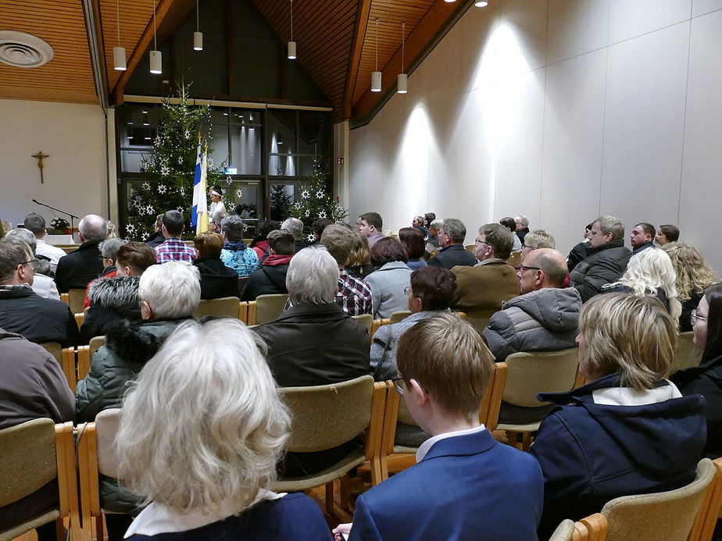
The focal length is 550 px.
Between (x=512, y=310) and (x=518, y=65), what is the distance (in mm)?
7546

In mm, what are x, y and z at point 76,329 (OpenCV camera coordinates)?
(-1579, 330, 3086)

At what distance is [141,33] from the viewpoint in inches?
396

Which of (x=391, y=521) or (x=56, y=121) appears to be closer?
(x=391, y=521)

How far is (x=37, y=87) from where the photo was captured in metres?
11.3

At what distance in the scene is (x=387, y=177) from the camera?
1355 cm

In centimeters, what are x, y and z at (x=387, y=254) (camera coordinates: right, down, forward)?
(21, -12, 436)

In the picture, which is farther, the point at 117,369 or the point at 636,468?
the point at 117,369

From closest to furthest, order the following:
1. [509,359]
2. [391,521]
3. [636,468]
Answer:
[391,521]
[636,468]
[509,359]

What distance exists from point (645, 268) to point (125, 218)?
12.2 m

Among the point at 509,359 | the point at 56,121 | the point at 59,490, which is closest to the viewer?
the point at 59,490

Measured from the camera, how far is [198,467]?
98cm

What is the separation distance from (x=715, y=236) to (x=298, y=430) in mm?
5626

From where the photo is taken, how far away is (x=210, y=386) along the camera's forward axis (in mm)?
1026

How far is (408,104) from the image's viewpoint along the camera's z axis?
12.7 m

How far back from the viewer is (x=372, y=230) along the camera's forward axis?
278 inches

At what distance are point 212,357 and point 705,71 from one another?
6924 millimetres

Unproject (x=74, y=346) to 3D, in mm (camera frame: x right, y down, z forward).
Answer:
(-1588, 420, 3078)

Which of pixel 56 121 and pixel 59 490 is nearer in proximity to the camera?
pixel 59 490

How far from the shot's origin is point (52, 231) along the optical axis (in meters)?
9.98

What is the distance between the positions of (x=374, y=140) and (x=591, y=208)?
287 inches

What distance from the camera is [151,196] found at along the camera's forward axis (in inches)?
461

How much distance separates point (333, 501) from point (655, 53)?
6.62 metres
